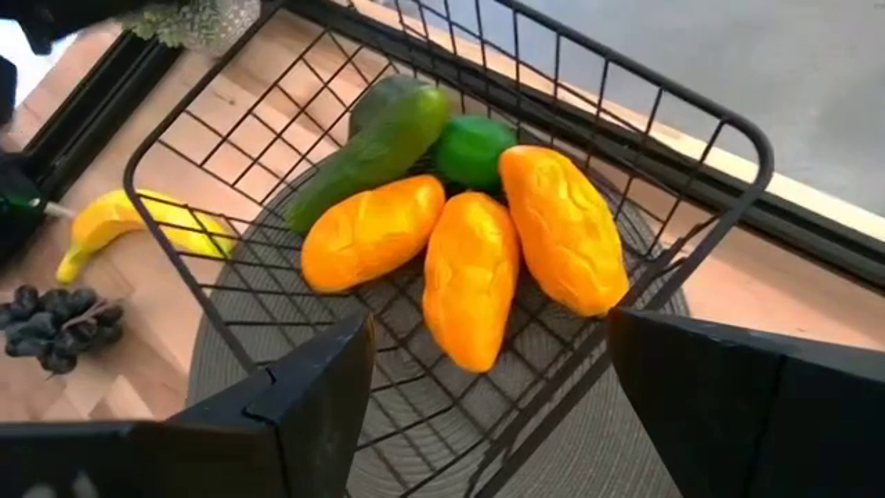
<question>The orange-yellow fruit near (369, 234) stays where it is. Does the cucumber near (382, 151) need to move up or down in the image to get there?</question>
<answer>down</answer>
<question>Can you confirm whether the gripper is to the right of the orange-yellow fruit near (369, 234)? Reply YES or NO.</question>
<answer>YES</answer>
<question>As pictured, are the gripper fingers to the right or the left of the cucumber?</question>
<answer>right</answer>
